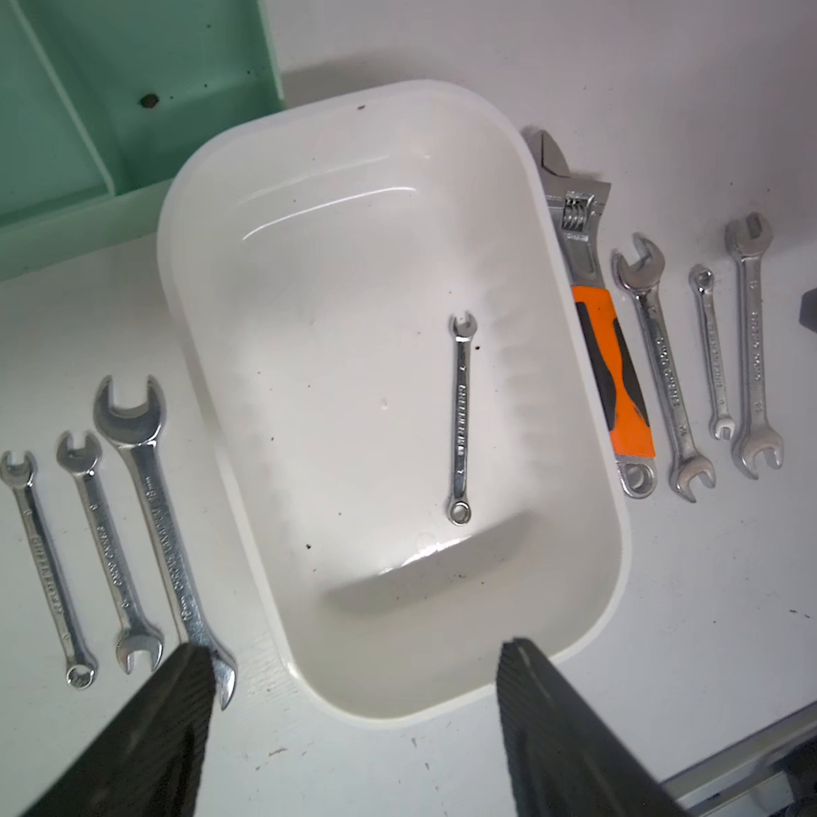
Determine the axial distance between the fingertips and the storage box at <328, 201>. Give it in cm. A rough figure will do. 21
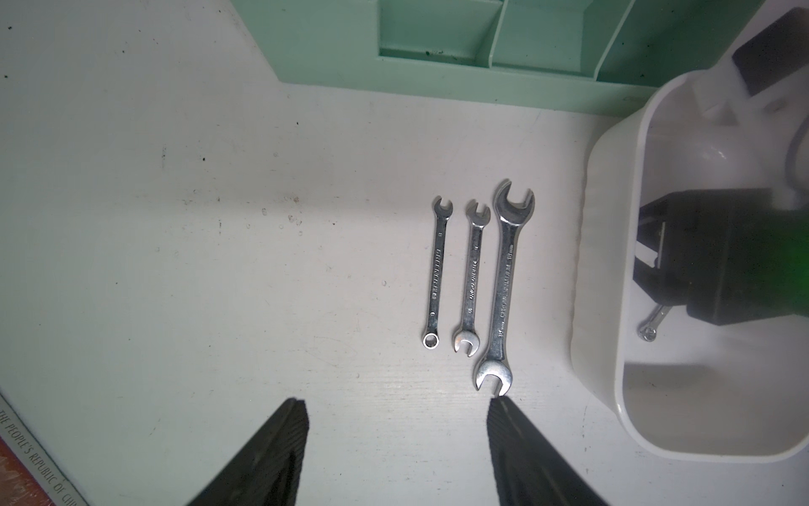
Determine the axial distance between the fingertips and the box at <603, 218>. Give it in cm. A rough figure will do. 14
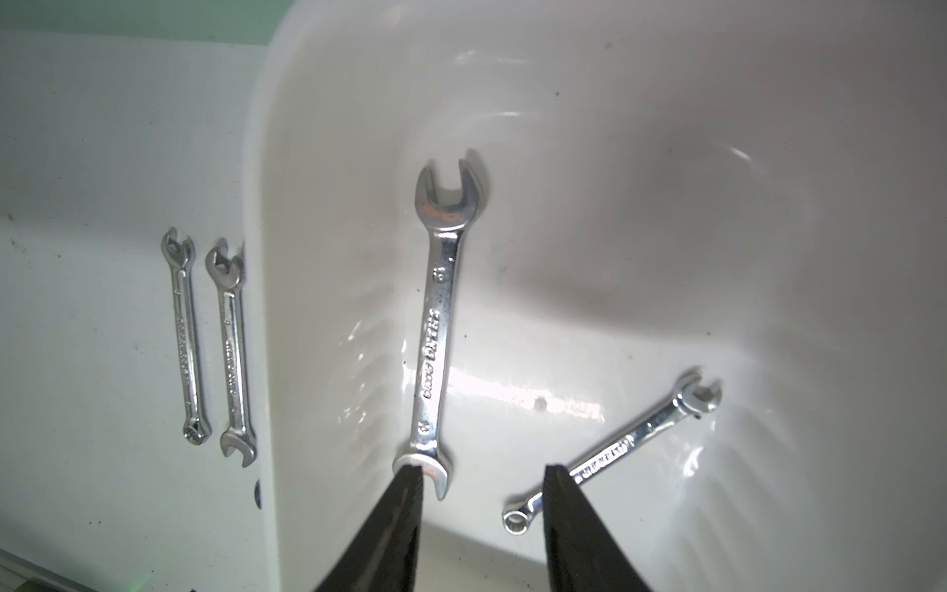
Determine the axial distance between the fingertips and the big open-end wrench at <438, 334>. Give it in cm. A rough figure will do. 6
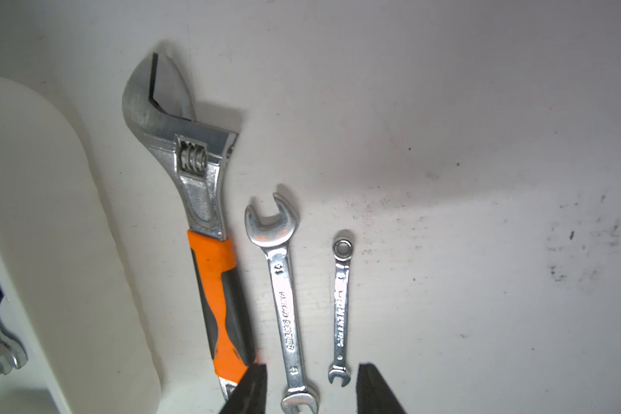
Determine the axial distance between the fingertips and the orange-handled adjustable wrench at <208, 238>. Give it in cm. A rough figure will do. 7
